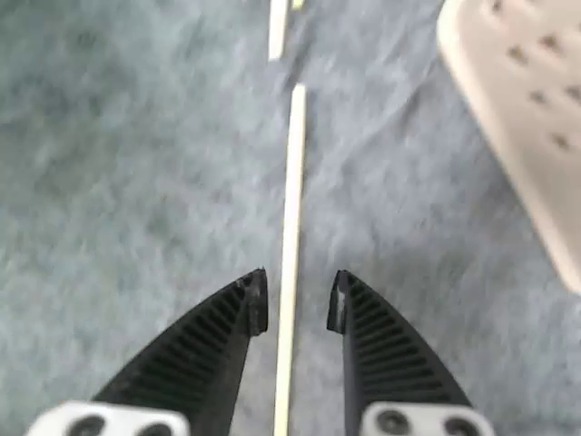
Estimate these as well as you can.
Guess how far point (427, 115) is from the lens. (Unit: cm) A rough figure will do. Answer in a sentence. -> The range from the camera to point (427, 115) is 17 cm.
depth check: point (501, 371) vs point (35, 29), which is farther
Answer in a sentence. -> Comparing point (35, 29) and point (501, 371), the more distant object is point (501, 371).
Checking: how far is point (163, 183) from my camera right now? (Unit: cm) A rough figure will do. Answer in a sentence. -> The range from the camera to point (163, 183) is 16 cm.
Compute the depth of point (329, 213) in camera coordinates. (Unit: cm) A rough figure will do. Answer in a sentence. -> From the lens, point (329, 213) is about 17 cm away.
